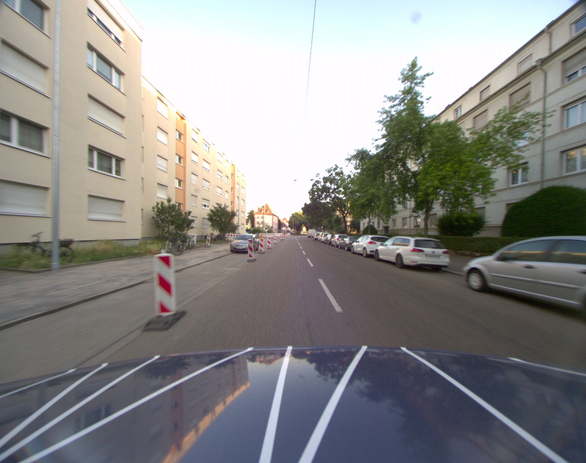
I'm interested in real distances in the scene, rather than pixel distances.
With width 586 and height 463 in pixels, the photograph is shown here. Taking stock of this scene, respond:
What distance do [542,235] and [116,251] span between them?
2133 centimetres

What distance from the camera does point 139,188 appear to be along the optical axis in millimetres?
15652

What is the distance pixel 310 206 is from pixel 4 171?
3315cm

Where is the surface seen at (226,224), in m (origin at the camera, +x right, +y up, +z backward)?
(-8.82, 0.91, -29.17)

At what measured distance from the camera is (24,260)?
788 cm

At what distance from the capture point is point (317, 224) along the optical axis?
68.4 m

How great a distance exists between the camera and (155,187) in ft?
69.3

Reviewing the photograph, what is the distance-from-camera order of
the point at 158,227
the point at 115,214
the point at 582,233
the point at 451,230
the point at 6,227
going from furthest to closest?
the point at 158,227 > the point at 451,230 > the point at 115,214 > the point at 582,233 > the point at 6,227

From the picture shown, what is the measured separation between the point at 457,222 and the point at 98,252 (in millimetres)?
23800

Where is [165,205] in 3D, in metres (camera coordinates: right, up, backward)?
(-13.09, 2.63, -22.62)

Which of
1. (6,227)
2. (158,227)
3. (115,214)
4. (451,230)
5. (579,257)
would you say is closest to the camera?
(579,257)

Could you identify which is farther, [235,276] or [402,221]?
[402,221]

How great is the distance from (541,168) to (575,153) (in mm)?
1641

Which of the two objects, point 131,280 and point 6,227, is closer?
point 131,280

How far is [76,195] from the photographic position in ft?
37.4

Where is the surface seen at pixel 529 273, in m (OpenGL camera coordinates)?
(4.81, -0.85, -4.55)

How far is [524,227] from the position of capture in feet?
36.5

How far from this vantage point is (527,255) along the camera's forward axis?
4.78 m

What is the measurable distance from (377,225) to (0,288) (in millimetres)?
48547

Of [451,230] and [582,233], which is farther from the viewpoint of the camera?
[451,230]

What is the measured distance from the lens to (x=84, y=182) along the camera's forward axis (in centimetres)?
1177

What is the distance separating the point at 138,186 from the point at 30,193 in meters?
6.26

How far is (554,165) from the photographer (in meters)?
15.4
